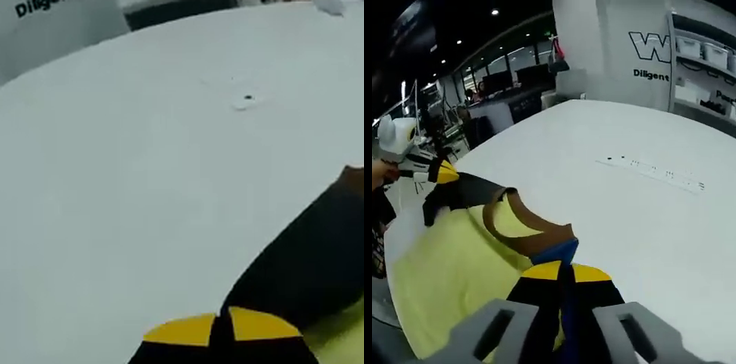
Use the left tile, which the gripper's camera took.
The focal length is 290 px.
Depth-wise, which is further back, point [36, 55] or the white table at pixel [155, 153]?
That would be point [36, 55].
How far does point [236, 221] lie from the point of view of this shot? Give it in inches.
I'd say 9.4 inches.
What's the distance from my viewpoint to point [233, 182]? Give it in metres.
Close to 0.270 metres.
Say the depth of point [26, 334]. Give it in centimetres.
It's 18.6 centimetres away.
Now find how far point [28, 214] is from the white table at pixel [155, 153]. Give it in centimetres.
I'd say 15.8 centimetres.
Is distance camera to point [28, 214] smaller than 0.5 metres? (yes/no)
yes
